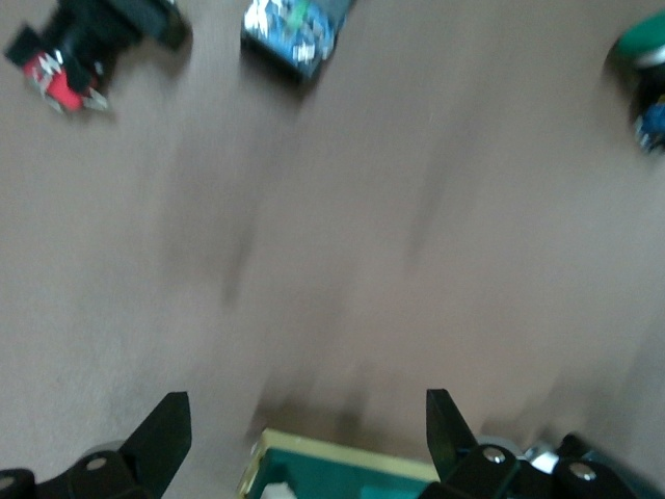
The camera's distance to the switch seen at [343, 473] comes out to 21.8 centimetres.
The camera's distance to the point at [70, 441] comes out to 19.6 centimetres.
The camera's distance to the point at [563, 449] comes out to 25.4 centimetres.
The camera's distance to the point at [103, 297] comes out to 18.8 centimetres.
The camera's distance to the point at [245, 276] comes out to 20.4 centimetres.
